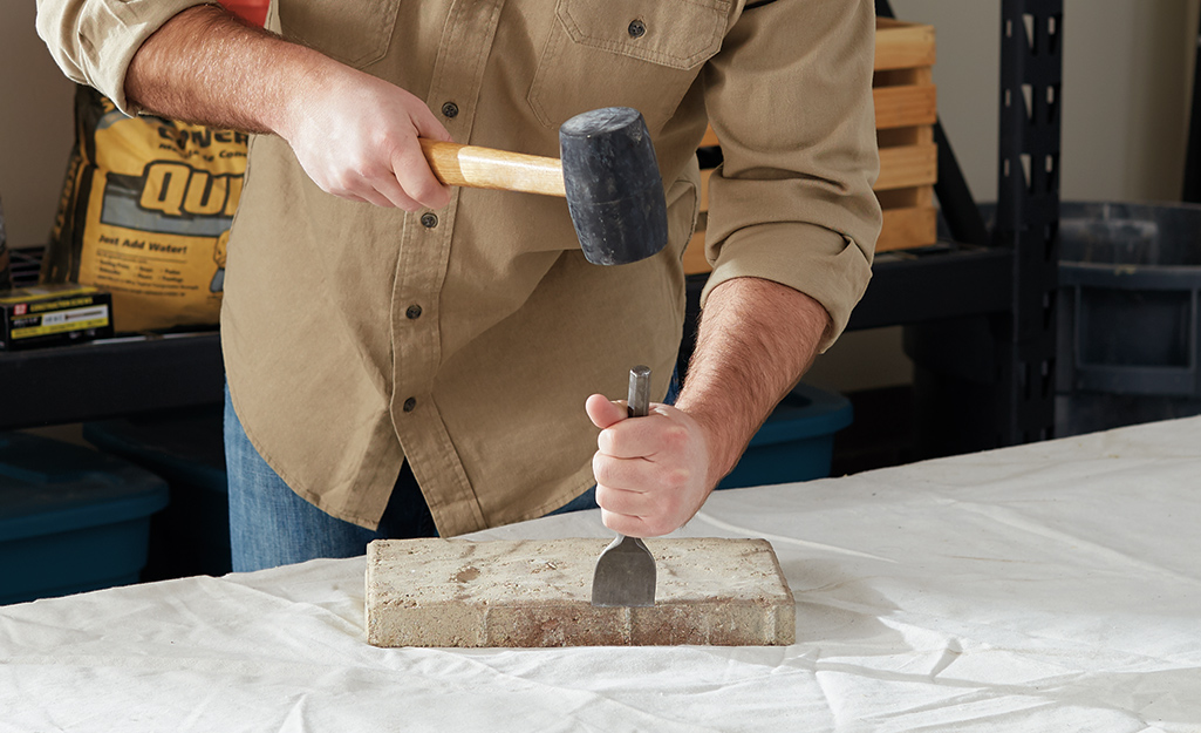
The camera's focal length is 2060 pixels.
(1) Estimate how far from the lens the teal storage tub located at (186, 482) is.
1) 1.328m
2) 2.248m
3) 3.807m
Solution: 2
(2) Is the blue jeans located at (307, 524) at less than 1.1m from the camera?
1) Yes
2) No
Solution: 2
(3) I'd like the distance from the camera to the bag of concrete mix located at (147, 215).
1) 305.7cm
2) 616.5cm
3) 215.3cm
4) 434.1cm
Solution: 3
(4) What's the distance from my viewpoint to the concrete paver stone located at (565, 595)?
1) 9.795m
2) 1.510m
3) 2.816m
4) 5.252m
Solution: 2
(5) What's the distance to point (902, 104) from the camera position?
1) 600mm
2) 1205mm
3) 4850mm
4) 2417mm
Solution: 4
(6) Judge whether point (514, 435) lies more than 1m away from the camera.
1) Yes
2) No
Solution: 1
